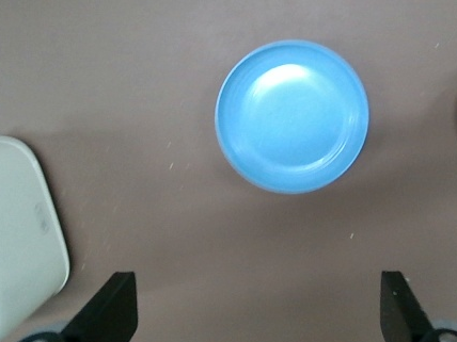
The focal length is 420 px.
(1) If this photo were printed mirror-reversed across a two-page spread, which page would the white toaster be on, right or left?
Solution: right
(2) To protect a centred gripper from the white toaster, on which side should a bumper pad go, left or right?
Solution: left
